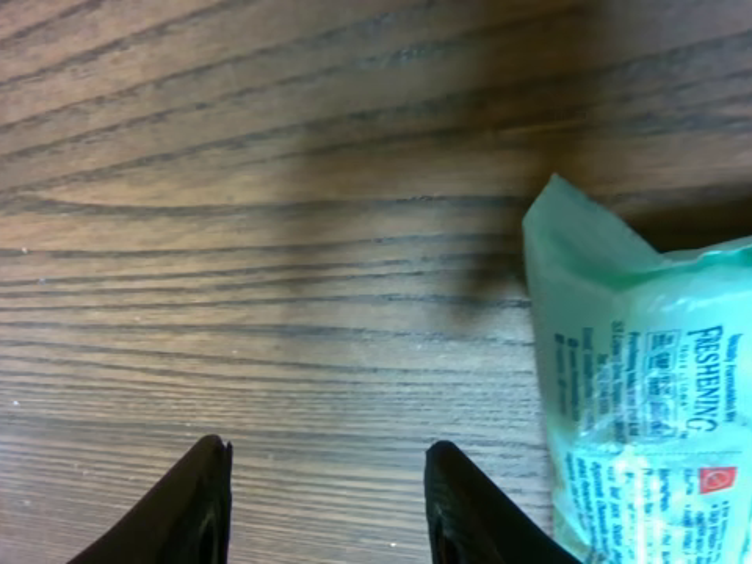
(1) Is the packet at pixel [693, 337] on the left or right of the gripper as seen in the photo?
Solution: Right
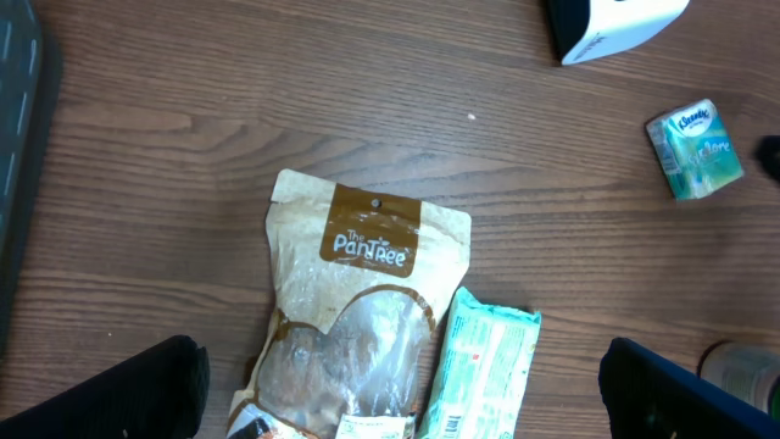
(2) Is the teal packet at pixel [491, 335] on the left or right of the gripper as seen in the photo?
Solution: Right
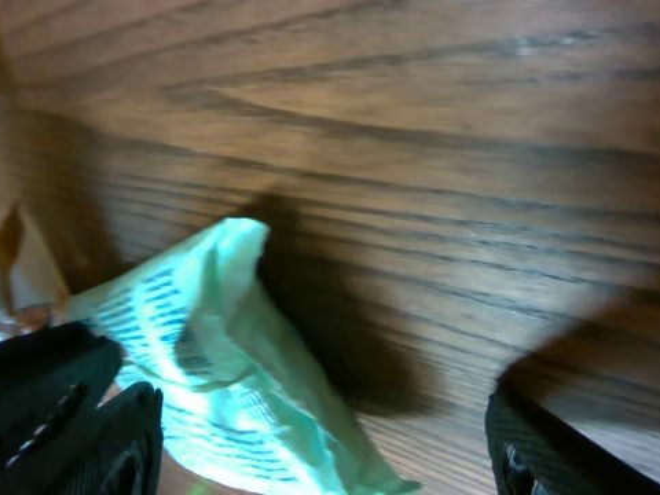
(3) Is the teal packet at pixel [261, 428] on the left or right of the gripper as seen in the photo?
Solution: Left
